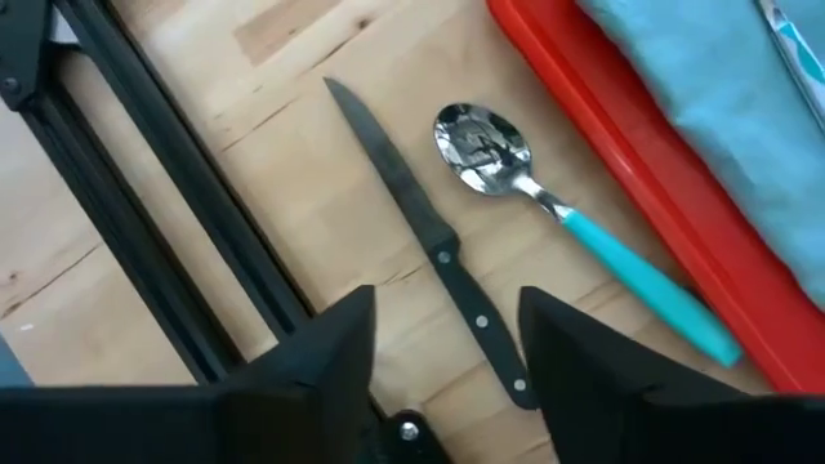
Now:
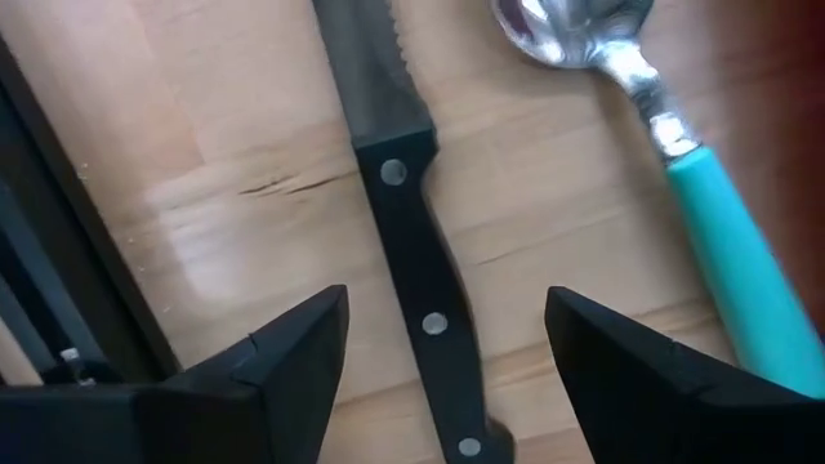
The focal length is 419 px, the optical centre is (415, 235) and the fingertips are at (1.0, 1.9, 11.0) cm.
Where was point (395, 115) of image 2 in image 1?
[437, 231]
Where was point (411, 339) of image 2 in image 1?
[475, 336]
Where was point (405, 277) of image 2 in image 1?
[462, 304]
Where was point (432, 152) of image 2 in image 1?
[458, 244]
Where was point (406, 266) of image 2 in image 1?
[461, 297]
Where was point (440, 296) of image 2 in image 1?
[481, 308]
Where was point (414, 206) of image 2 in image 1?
[457, 269]
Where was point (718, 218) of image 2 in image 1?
[593, 238]
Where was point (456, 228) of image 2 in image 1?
[480, 276]
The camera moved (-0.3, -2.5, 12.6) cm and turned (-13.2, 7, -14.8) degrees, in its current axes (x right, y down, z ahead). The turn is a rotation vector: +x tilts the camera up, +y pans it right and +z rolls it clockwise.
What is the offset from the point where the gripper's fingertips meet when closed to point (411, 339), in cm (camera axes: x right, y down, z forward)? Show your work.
Same point in image 1: (475, 336)
Lens distortion: small
Without the rotation = (475, 336) rotated by (13.2, -7, 14.8) degrees = (408, 243)
Parallax in y = 243 - 339 = -96 px
Pixels from centre = 243 - 235 = 8 px
Depth = (focal length * move down - pixels from centre * move ahead) / parallax = (419 * (-2.5) - 8 * 12.6) / (-96) = (-1047.5 - 100.8) / (-96) = -1148.3 / (-96) = 12.0 cm
Right of the camera = (x - centre x) * depth / focal length = (411 - 415) * 12.0 / 419 = -0.1 cm
Down from the camera = (y - centre y) * depth / focal length = (339 - 235) * 12.0 / 419 = 3.0 cm
From the fingertips = (right, down, depth) - fingertips = (-0.1, 3.0, 12.0) - (1.0, 1.9, 11.0) = (-1.1, 1.1, 1.0) cm
Would closing now pinch that exact spot? maybe
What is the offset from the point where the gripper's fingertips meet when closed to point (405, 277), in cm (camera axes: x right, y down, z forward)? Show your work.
Same point in image 1: (462, 304)
Lens distortion: small
Without the rotation = (462, 304) rotated by (13.2, -7, 14.8) degrees = (404, 211)
Parallax in y = 211 - 277 = -66 px
Pixels from centre = 211 - 235 = -24 px
Depth = (focal length * move down - pixels from centre * move ahead) / parallax = (419 * (-2.5) - (-24) * 12.6) / (-66) = (-1047.5 - (-302.4)) / (-66) = -745.1 / (-66) = 11.3 cm
Right of the camera = (x - centre x) * depth / focal length = (405 - 415) * 11.3 / 419 = -0.3 cm
Down from the camera = (y - centre y) * depth / focal length = (277 - 235) * 11.3 / 419 = 1.1 cm
From the fingertips = (right, down, depth) - fingertips = (-0.3, 1.1, 11.3) - (1.0, 1.9, 11.0) = (-1.3, -0.8, 0.3) cm
Would closing now pinch that exact spot? maybe
